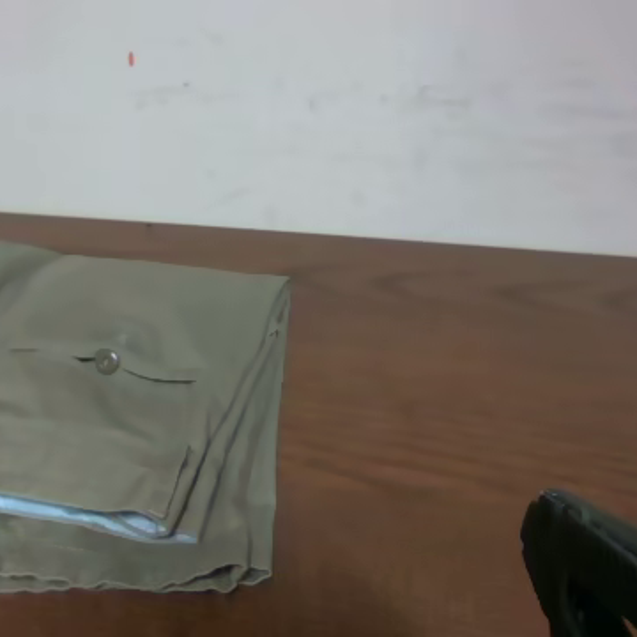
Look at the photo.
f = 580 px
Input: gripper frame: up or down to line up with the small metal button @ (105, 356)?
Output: It's down.
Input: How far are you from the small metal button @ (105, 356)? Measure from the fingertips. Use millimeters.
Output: The gap is 287 mm.
